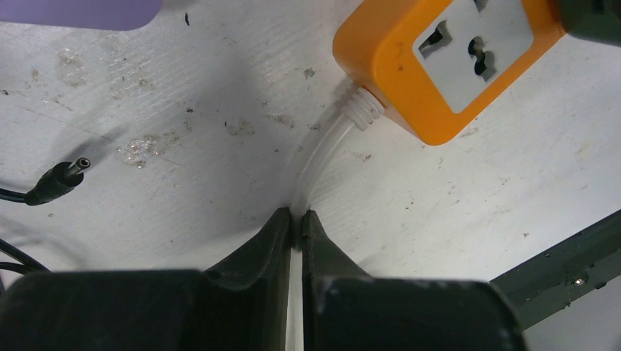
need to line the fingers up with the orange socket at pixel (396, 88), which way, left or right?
right

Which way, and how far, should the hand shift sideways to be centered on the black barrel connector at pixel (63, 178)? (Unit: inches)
left: 2.6

